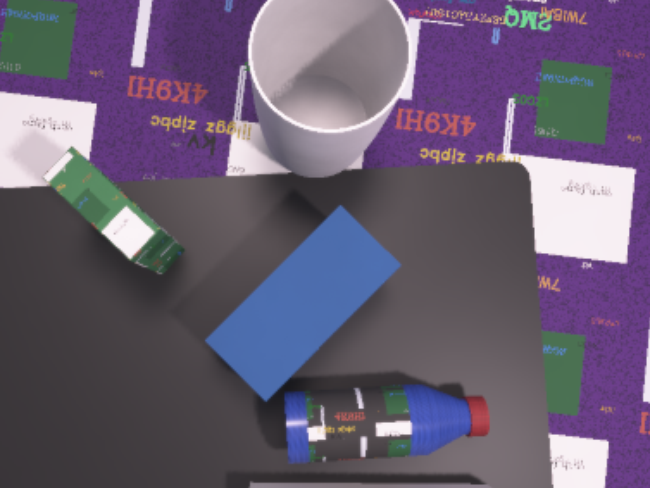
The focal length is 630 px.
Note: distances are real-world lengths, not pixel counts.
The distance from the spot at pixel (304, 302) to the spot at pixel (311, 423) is 8.7 centimetres.
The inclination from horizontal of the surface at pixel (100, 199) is 0°.
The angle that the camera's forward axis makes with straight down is 9°.
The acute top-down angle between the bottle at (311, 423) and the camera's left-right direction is 4°.
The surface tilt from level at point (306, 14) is 89°.
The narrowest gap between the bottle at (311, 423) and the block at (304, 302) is 0.8 centimetres.
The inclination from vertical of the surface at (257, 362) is 90°.
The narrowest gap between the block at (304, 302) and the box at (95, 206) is 6.6 centimetres.
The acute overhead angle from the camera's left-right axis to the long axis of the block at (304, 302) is 45°.
